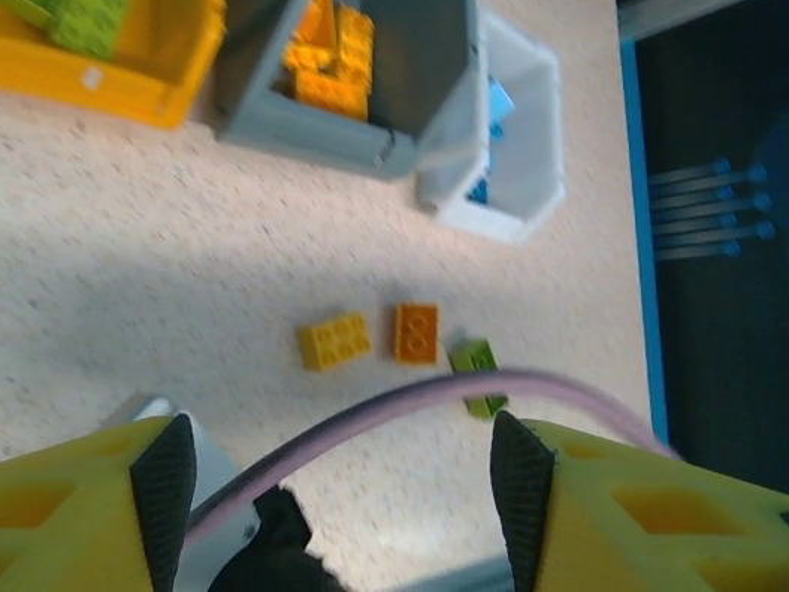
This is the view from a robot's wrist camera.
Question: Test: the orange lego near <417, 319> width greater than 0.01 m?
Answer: yes

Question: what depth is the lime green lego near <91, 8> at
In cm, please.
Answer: 33.0 cm

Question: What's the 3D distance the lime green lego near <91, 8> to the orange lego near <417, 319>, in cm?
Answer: 31.2 cm

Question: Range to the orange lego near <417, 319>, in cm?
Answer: 46.1 cm

